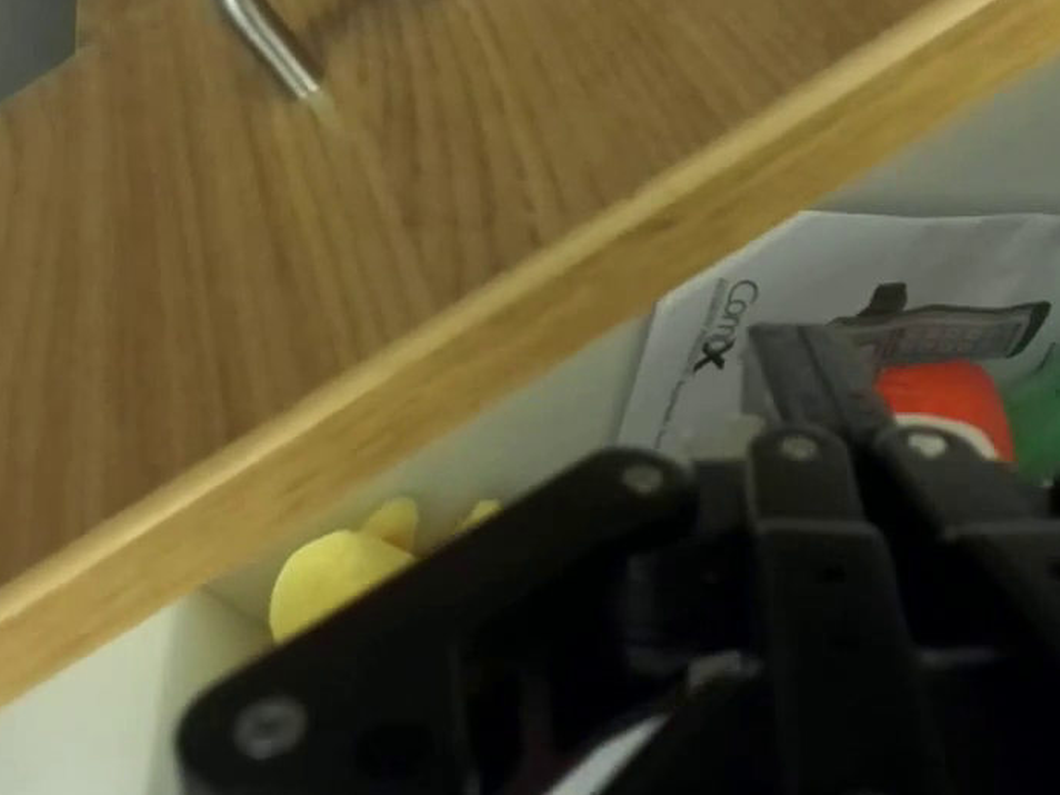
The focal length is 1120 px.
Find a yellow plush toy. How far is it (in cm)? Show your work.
Position in the image: (350, 561)
Edge pixels: (270, 606), (417, 521)
Size in the image = √((417 − 270)² + (606 − 521)²) = 170 px
True size ≈ 4.8 cm
Distance = focal length × true size ÷ size in the image = 1120 × 4.8 ÷ 170 = 31.6 cm
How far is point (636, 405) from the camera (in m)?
0.34
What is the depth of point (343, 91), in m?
0.19
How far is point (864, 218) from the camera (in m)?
0.32
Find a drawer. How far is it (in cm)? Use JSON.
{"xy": [144, 334], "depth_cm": 17.3}
